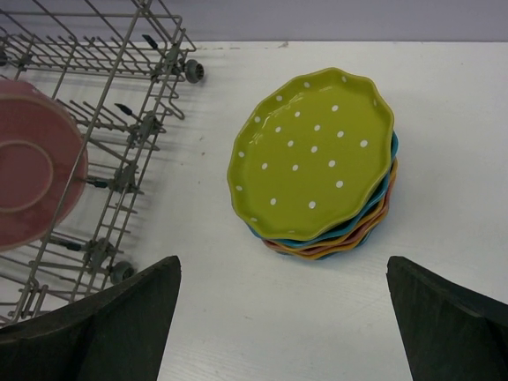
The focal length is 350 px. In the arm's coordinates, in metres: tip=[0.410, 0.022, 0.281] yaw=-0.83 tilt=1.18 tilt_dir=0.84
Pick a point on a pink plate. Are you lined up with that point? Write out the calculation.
Pink plate: at (31, 175)
Spot straight below the gripper: (344, 306)
Gap right in the picture ≈ -0.294 m
Gap up in the picture ≈ 0.126 m
Picture right, in the arm's axes = (cos(yaw), sin(yaw)) = (cos(-0.83), sin(-0.83)) = (0.675, -0.738)
Picture up, in the arm's axes = (-sin(yaw), cos(yaw)) = (0.738, 0.675)
Move = gap right × picture right + gap up × picture up = -0.294 × (0.675, -0.738) + 0.126 × (0.738, 0.675) = (-0.105, 0.302) m
Target = tip + move = (0.410, 0.022) + (-0.105, 0.302) = (0.305, 0.324) m
Length of the move = √((-0.105)² + 0.302²) = 0.320 m
Lined up (within 0.02 m)? 0.320 ≥ 0.02, so no
